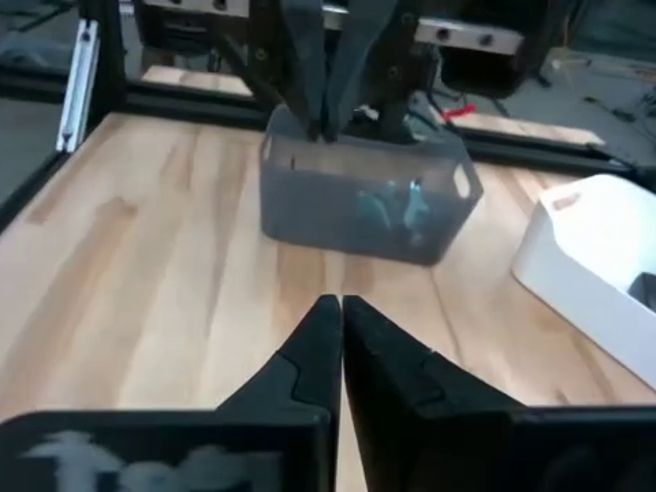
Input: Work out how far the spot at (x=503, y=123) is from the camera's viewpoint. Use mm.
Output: approx. 742 mm
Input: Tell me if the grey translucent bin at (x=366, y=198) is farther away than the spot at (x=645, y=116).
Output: no
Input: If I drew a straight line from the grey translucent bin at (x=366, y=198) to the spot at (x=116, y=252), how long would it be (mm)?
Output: approx. 214 mm
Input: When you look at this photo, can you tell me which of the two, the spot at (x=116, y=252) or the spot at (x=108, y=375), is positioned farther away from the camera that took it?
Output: the spot at (x=116, y=252)
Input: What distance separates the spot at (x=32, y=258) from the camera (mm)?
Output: approx. 338 mm
